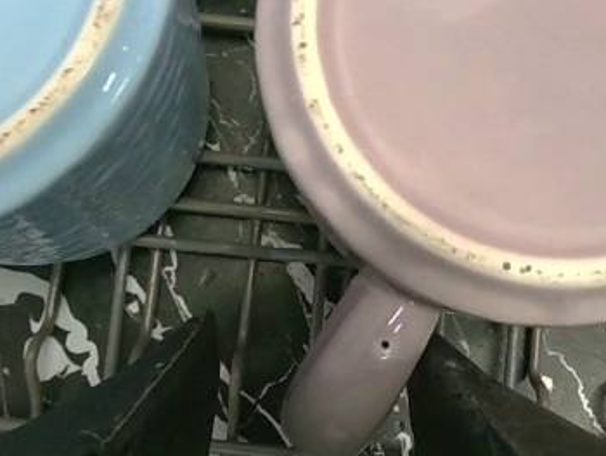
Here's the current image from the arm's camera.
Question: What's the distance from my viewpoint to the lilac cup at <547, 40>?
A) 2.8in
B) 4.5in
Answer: B

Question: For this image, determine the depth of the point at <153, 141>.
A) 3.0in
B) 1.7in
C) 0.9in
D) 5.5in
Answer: D

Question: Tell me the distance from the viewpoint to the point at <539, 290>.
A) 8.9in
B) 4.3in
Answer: B

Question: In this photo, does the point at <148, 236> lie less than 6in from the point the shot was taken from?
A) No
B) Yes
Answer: A

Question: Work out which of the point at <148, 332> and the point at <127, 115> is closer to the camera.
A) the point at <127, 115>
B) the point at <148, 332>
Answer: A

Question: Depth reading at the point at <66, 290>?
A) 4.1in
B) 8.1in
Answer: B

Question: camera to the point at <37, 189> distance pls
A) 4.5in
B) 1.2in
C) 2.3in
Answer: A

